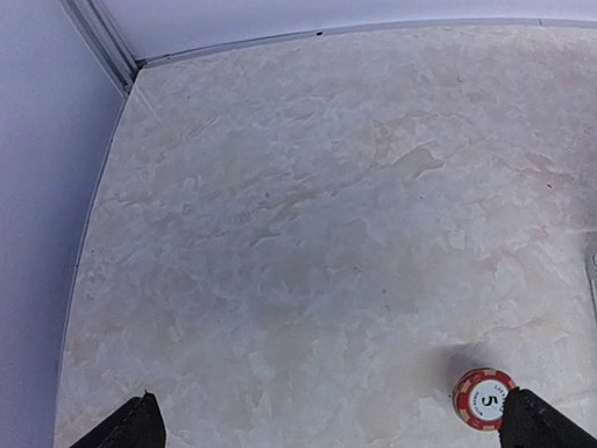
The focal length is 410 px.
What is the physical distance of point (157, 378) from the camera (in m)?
0.305

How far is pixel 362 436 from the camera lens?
256 mm

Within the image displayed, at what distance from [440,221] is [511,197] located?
0.220 ft

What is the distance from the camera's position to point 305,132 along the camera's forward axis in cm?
38.3

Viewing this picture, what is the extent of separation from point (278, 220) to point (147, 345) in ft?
0.506

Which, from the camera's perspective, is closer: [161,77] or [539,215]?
[539,215]

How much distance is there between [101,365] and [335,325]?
208 mm

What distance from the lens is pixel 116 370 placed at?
1.031 feet

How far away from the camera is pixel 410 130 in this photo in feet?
1.182

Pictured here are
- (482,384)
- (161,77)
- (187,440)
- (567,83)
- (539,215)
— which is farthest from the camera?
(161,77)

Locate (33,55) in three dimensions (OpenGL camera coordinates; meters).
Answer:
(-0.294, 0.182, -0.361)

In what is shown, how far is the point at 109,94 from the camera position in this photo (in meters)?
0.503

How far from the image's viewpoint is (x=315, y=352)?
0.290 metres

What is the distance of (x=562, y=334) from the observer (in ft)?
0.829

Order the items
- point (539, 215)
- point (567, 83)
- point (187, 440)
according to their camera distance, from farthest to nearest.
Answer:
point (567, 83) → point (539, 215) → point (187, 440)

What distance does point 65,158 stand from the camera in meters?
0.414

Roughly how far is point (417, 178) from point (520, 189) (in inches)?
3.59

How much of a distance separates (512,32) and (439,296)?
328 mm

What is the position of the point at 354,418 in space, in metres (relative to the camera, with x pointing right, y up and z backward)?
(0.037, -0.135, -0.263)

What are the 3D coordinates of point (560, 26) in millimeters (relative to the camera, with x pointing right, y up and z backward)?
(319, 244, -392)

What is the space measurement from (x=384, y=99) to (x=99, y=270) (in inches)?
12.67

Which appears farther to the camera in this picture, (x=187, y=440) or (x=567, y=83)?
(x=567, y=83)

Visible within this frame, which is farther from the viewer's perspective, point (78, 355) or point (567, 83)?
point (567, 83)
